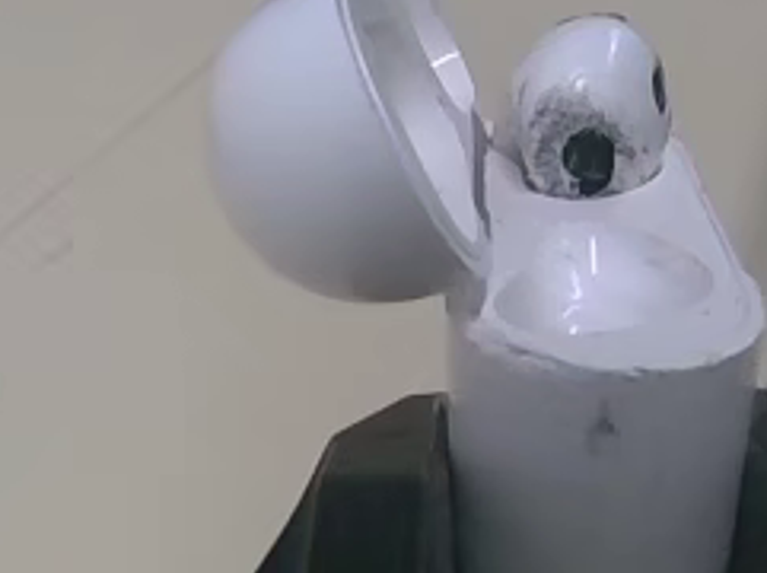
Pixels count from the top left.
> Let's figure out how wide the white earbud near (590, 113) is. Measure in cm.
~1.0 cm
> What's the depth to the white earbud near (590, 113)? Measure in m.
~0.082 m
